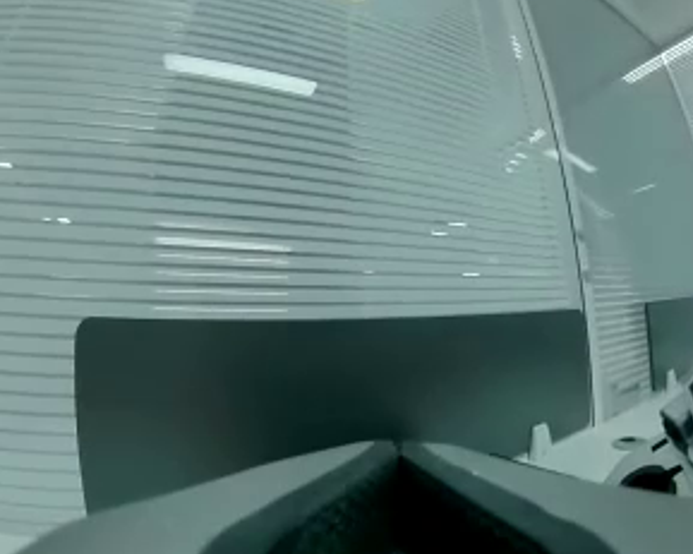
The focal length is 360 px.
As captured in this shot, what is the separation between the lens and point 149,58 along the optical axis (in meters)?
0.449

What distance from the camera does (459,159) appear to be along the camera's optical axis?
62.1cm

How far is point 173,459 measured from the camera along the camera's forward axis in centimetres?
35.3

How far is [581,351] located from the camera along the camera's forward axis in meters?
0.600

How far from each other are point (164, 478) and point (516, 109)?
903 mm

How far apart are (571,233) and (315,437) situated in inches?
26.40

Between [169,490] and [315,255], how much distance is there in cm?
33.5

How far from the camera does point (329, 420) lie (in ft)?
1.371

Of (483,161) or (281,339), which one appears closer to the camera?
(281,339)

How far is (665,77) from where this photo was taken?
1.212 meters

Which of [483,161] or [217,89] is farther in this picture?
[483,161]

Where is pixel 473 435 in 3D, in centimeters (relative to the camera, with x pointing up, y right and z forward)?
(-23.5, 18.0, 48.6)

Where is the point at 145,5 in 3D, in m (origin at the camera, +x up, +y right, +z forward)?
(0.412, -0.327, 0.452)

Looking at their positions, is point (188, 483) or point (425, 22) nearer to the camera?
point (188, 483)

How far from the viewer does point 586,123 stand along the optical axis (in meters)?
0.797

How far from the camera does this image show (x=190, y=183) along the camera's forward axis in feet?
1.485

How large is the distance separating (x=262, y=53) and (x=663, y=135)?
1470 millimetres

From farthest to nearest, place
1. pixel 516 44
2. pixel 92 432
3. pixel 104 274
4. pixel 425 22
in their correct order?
pixel 516 44, pixel 425 22, pixel 104 274, pixel 92 432

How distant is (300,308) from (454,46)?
2.114ft

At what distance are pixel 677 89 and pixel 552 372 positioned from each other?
1.814m

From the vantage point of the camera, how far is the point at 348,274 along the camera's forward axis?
0.515m

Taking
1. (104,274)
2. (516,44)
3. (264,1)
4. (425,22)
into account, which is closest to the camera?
(104,274)

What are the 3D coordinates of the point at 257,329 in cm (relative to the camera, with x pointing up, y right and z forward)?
(-5.9, -9.9, 40.4)
